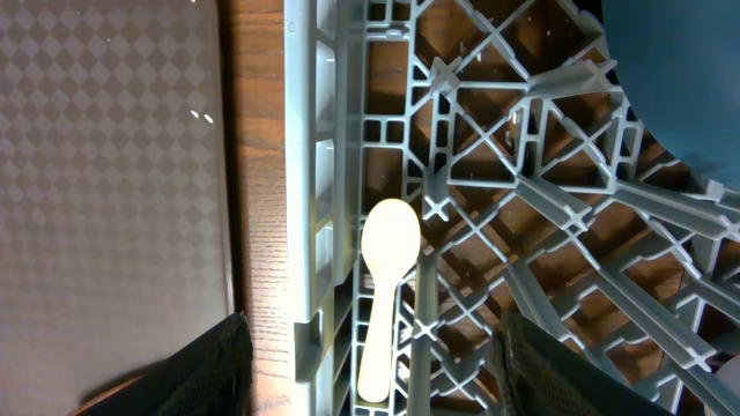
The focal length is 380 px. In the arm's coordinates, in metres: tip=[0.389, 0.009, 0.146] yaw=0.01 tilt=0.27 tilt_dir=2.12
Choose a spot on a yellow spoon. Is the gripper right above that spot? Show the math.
Yellow spoon: pixel (391, 235)
Spot straight below the gripper: (397, 230)
Error right in the image ≈ -0.004 m
Error up in the image ≈ -0.003 m
Image right, in the arm's axes = (cos(yaw), sin(yaw)) = (cos(0.01), sin(0.01)) = (1.000, 0.010)
Image up, in the arm's axes = (-sin(yaw), cos(yaw)) = (-0.010, 1.000)
Move = error right · image right + error up · image up = -0.004 · (1.000, 0.010) + (-0.003) · (-0.010, 1.000) = (-0.004, -0.003) m
New position = tip + move = (0.389, 0.009) + (-0.004, -0.003) = (0.385, 0.006) m
Distance to move = √((-0.004)² + (-0.003)²) = 0.005 m
Lined up (within 0.02 m)? 0.005 < 0.02, so yes
